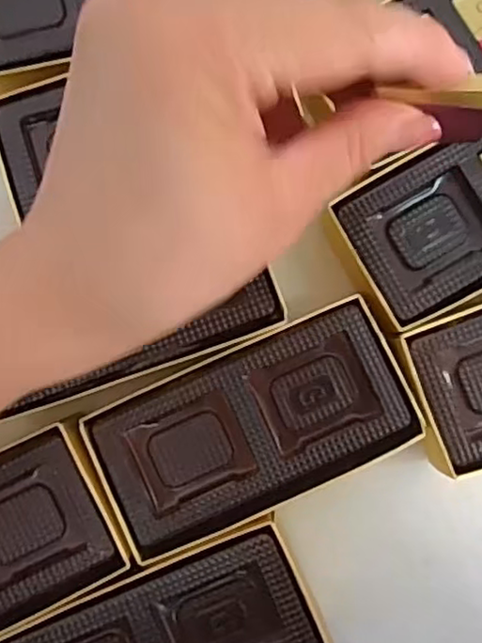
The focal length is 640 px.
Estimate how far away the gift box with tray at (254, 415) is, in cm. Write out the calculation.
Endpoints: (111, 495), (395, 365)
True span ~ 12.2 cm
Span in the image = sqrt((395 - 111)**2 + (495 - 365)**2) = 312 px
Depth = focal length * true span / span in the image = 640 * 12.2 / 312 = 25.0 cm
